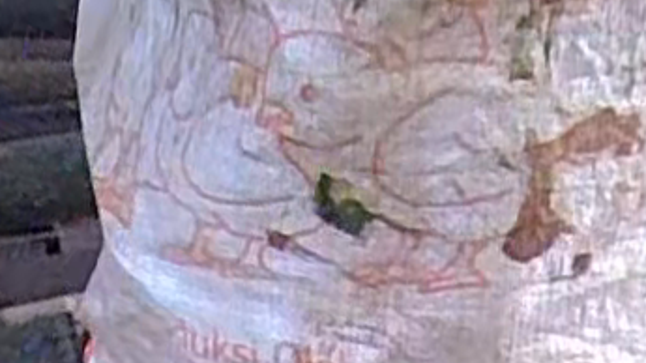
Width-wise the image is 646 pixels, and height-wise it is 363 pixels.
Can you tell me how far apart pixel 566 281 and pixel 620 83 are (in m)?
0.086

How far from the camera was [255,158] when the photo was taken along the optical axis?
1.540 ft

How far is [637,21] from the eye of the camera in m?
0.472

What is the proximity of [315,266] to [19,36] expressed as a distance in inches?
27.39

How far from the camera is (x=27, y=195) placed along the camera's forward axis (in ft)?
3.176

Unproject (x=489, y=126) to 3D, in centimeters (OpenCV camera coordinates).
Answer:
(6.3, -2.1, 45.7)

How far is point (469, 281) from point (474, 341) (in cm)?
2.9

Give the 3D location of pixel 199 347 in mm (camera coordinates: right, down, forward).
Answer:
(-55, 74, 522)

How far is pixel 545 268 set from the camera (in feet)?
1.618

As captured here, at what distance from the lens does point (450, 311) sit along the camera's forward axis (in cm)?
48.7

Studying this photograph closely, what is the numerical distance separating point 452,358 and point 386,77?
0.127 m

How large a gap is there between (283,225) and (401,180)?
5.4 cm

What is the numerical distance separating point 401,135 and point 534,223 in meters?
0.071

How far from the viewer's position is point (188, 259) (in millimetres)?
508

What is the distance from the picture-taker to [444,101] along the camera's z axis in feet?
1.475

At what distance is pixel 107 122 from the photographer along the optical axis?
570 mm

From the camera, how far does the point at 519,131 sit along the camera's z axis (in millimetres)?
460

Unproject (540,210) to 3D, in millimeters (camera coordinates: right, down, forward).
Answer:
(86, 12, 479)
